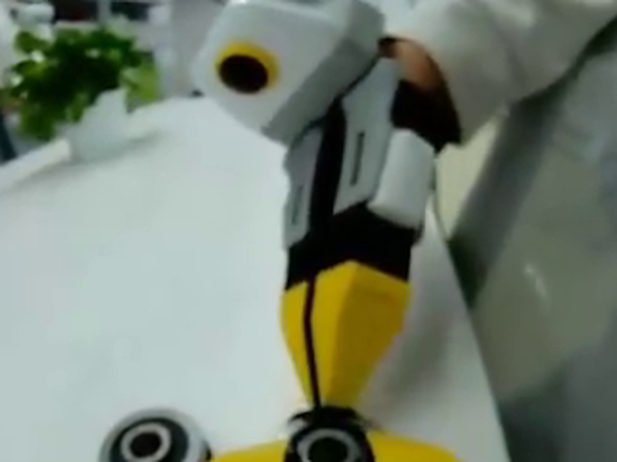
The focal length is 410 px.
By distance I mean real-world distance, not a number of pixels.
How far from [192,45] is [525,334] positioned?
5278mm

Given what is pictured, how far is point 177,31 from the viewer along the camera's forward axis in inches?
180.04

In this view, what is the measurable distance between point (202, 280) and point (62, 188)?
1.466 ft

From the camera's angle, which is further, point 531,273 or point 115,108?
point 115,108

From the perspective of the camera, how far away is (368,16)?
0.16m

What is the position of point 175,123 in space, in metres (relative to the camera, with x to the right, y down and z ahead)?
(-0.344, -0.280, 0.990)

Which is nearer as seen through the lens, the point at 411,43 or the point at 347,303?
the point at 347,303

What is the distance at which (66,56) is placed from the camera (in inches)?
24.34

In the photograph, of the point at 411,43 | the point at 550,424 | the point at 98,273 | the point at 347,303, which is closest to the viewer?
the point at 347,303

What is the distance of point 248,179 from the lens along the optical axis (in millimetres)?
462

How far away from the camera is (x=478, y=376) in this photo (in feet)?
0.54

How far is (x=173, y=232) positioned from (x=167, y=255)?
0.147 ft

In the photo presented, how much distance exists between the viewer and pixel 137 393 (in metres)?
0.17

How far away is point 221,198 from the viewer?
1.352 ft

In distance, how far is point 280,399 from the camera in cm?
16.6

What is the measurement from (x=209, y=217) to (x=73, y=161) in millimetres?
581

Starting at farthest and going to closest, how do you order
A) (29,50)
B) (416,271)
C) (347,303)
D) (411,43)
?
(29,50), (416,271), (411,43), (347,303)

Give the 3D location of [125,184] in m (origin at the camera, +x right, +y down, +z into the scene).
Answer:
(-0.251, -0.065, 0.517)

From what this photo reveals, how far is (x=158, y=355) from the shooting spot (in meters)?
0.20

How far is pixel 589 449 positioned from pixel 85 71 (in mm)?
838

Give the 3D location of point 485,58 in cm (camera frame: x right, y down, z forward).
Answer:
(9.5, -9.5, 19.2)

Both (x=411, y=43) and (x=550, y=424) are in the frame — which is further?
(x=411, y=43)

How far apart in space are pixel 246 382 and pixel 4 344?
17.9 centimetres
